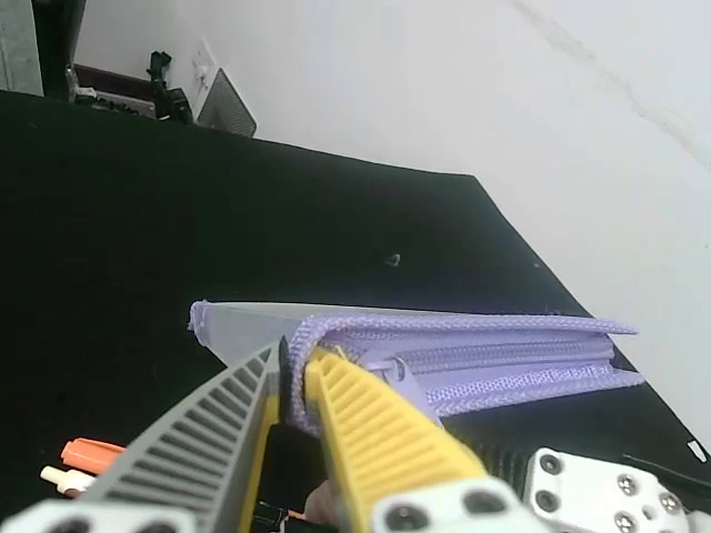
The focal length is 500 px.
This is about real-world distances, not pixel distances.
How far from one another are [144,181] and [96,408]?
0.668 ft

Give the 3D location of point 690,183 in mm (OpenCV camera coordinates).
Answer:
(374, -80, 543)

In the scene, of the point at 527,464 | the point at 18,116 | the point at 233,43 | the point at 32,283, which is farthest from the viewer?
the point at 233,43

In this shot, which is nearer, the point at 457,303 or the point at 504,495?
the point at 504,495

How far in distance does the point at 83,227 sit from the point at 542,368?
1.023 feet

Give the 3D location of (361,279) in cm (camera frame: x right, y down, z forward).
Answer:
(1.8, 1.9, 46.9)

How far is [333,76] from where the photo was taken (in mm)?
1010

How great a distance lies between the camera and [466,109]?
2.490 ft

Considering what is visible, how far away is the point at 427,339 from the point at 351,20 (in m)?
0.925

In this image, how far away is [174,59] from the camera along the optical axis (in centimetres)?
172.0

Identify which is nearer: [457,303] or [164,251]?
[164,251]

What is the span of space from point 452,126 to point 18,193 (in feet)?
1.992

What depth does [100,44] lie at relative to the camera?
1.619m

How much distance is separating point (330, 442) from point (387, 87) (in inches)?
33.95

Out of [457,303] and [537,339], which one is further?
[457,303]

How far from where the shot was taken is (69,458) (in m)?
0.251

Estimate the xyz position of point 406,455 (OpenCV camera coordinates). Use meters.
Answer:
(0.011, 0.034, 0.088)

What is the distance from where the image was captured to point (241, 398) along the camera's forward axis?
10.4 centimetres

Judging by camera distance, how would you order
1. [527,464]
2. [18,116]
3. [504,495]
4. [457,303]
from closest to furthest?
[504,495] → [527,464] → [18,116] → [457,303]

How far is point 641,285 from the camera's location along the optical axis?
0.579 metres

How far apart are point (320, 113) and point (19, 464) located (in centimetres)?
91.6

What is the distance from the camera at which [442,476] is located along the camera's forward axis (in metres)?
0.081

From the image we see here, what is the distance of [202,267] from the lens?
0.382 meters
